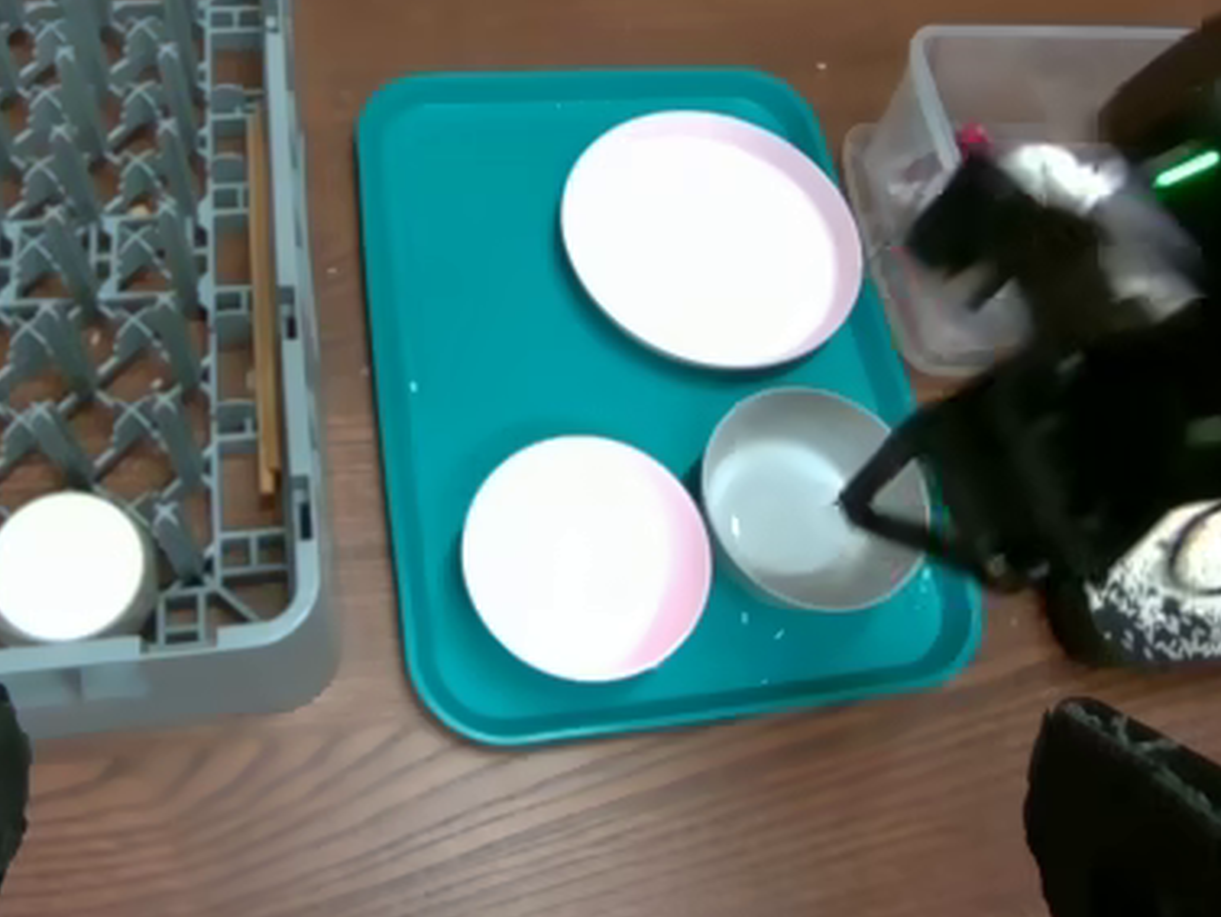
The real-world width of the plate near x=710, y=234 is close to 19cm.
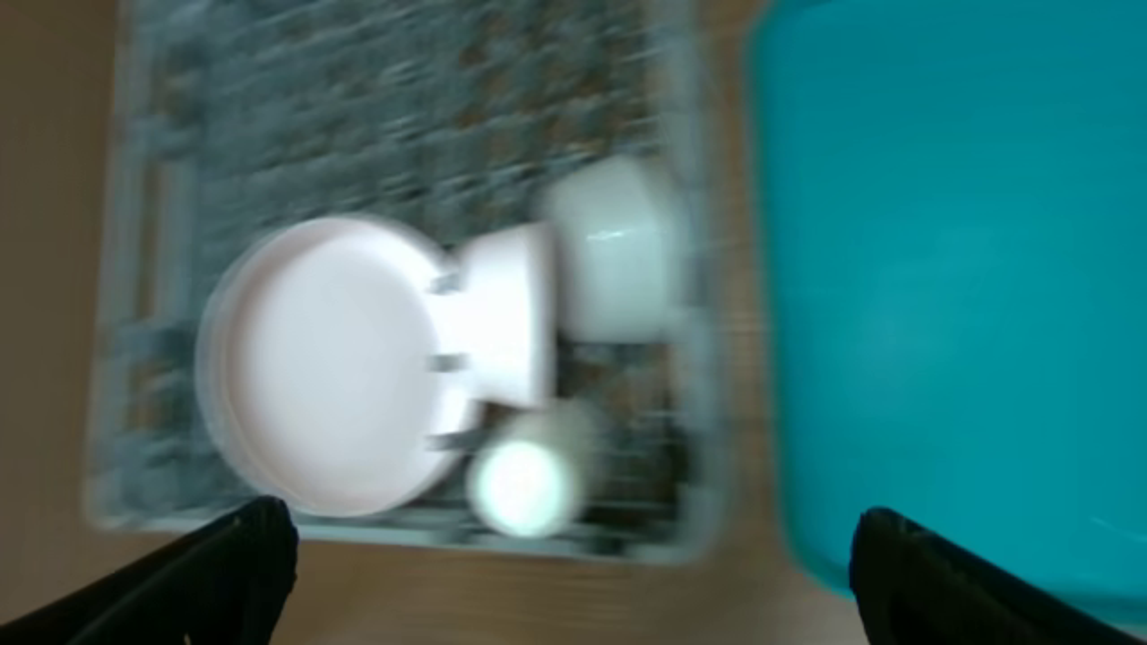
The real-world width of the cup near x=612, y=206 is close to 7cm.
